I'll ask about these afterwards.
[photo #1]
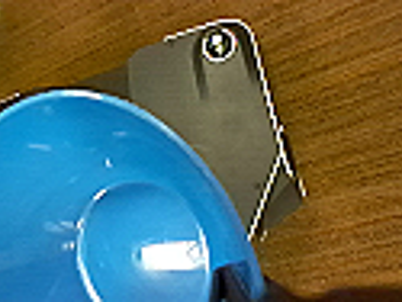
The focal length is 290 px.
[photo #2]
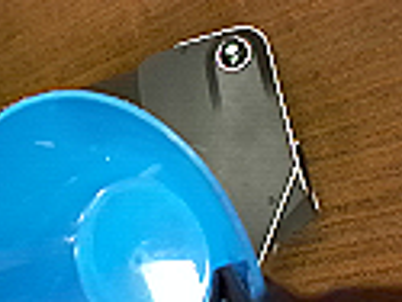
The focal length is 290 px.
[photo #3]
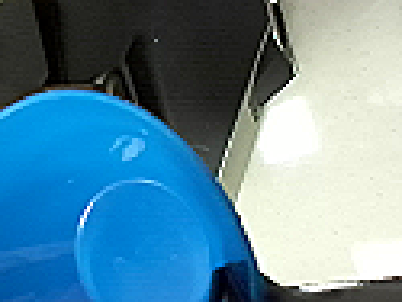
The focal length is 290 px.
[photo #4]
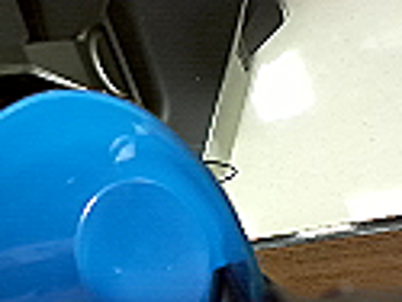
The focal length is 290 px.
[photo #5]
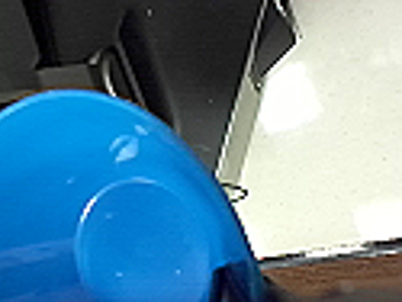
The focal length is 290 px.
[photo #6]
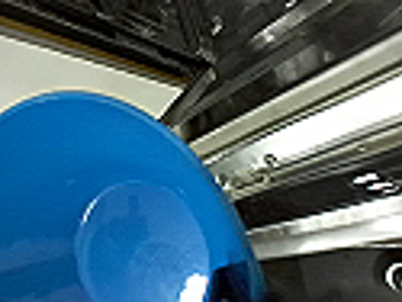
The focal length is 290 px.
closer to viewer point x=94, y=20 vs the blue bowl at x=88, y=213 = blue bowl at x=88, y=213
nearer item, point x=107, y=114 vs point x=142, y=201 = point x=107, y=114
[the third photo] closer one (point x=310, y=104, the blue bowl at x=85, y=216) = blue bowl at x=85, y=216
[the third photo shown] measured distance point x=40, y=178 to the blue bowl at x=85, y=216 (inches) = 1.4
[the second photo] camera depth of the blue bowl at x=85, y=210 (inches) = 7.7
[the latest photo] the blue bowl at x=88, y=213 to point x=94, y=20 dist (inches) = 20.9
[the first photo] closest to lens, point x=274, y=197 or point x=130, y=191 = point x=130, y=191
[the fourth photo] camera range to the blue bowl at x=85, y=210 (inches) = 6.9
